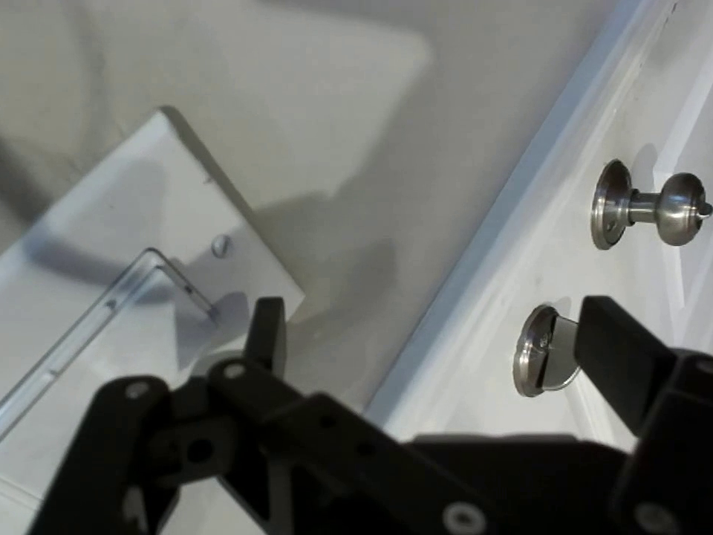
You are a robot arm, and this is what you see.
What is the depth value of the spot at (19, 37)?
119mm.
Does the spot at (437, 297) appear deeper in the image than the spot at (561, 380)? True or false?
False.
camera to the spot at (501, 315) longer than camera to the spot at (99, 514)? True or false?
True.
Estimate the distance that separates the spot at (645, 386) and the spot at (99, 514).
The distance is about 118mm.
